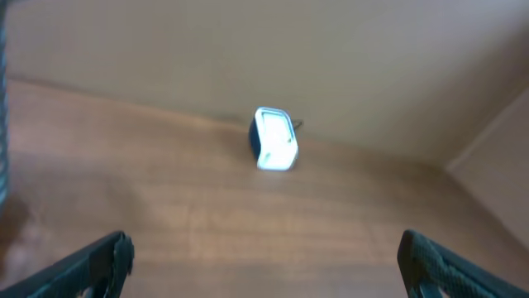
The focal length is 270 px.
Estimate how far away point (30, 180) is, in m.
0.386
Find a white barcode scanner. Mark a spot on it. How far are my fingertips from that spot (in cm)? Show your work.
Where the fingertips would meet: pixel (262, 244), depth ~ 9.5 cm
White barcode scanner: pixel (273, 133), depth ~ 58.9 cm
Forward = object depth - fingertip depth = 58.9 - 9.5 = 49.4 cm
Right of the fingertips ~ 1.9 cm
Down from the fingertips ~ -6.8 cm
Total distance = sqrt(forward**2 + right**2 + down**2) = sqrt(49.4**2 + 1.9**2 + (-6.8)**2) = 49.9 cm
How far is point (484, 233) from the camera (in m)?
0.732
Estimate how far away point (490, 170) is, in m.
0.873
